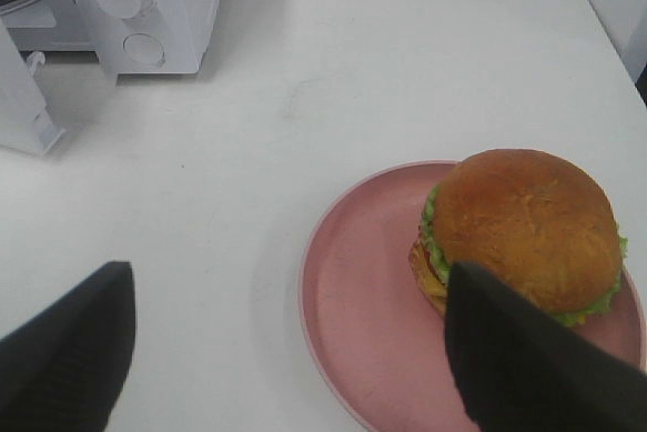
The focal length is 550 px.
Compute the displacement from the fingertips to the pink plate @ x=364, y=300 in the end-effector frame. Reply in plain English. 0.053 meters to the right, 0.153 meters down and 0.213 meters forward in the hand's frame.
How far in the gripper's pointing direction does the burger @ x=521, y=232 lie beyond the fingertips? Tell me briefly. About 0.154 meters along the axis.
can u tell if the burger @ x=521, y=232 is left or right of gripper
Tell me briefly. From what I can see, right.
